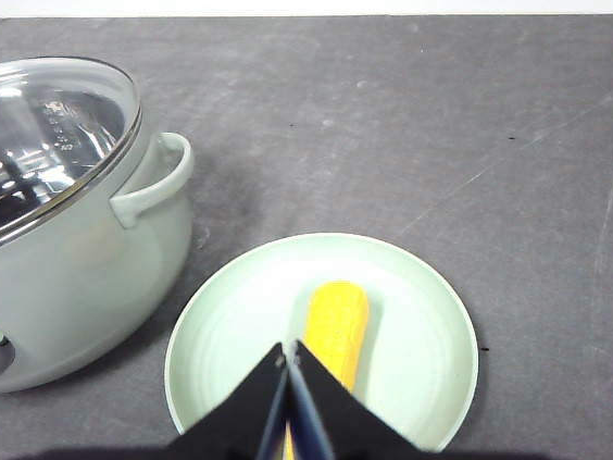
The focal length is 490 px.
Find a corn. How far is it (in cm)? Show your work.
Pixel: (337, 327)
Edge pixels: (306, 326), (362, 338)
Span in pixels = sqrt((362 - 306)**2 + (338 - 326)**2) = 57 px
Real span ~ 3.7 cm
Distance from the camera = focal length * real span / span in pixels = 490 * 3.7 / 57 = 31.8 cm
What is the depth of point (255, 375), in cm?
10.7
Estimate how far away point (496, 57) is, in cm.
58.1
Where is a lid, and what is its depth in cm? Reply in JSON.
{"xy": [21, 143], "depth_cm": 41.9}
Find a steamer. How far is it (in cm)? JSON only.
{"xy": [75, 273], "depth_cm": 29.3}
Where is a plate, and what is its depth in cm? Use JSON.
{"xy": [227, 327], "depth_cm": 36.2}
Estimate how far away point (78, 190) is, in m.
0.282
